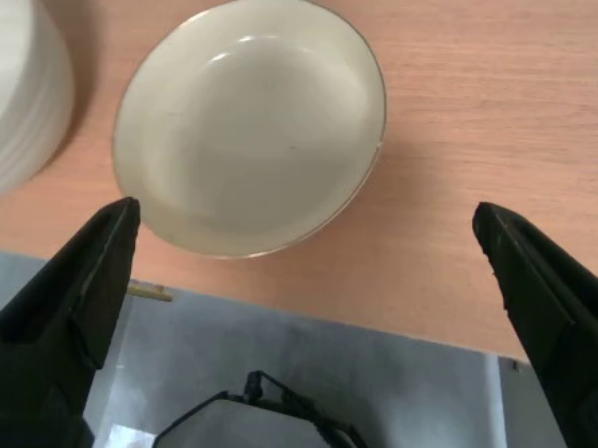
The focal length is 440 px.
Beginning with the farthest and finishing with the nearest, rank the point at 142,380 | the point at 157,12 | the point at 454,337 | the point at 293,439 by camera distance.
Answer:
the point at 142,380 > the point at 293,439 > the point at 157,12 > the point at 454,337

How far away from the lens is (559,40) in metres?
0.260

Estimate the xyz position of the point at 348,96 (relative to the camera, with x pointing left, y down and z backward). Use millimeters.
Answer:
(-30, -79, -272)

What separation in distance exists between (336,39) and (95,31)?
19.4 centimetres

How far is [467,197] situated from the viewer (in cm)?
24.1

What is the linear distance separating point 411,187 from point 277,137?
0.288 ft

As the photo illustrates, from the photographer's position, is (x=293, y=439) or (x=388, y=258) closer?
(x=388, y=258)

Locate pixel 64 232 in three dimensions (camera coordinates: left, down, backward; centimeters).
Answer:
(16.2, 0.6, -29.4)

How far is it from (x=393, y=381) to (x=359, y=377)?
74mm

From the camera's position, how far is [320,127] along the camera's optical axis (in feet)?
0.900

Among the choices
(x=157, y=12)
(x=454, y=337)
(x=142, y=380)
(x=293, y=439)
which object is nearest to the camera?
(x=454, y=337)

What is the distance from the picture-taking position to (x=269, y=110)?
277 millimetres

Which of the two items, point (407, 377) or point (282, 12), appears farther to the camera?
point (407, 377)

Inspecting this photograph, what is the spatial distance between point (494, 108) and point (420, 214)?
0.076 meters

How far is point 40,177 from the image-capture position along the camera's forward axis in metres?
0.311

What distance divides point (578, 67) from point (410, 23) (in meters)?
0.100

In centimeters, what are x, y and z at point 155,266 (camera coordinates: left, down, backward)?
(8.9, 2.7, -26.9)

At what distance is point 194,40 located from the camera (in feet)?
0.859

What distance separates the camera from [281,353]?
100.5 cm

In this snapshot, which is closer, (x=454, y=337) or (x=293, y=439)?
(x=454, y=337)

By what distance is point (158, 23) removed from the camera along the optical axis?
317 millimetres

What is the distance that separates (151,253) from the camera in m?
0.271

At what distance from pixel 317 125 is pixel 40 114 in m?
0.160
